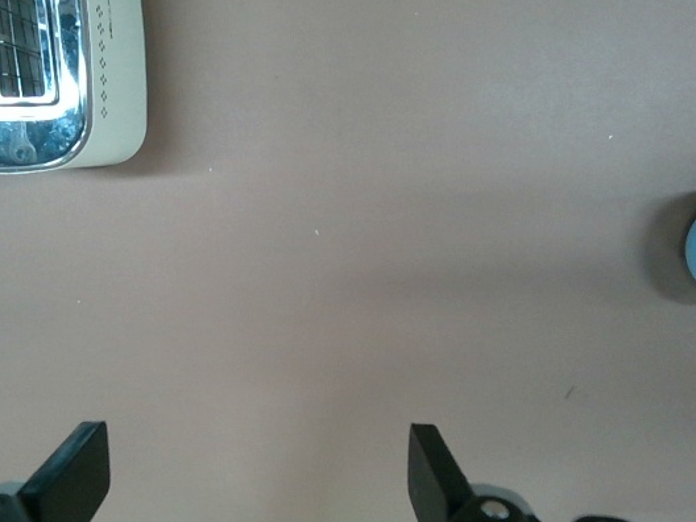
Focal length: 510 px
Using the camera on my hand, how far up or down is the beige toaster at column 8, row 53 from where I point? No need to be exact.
8in up.
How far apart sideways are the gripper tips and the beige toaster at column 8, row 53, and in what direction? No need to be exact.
It's 9in to the left.
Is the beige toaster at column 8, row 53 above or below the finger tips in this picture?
The beige toaster at column 8, row 53 appears above the finger tips in the picture.
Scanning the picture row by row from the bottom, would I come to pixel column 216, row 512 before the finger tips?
Yes.
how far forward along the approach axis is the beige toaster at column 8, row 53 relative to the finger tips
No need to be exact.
I'd say 10in.
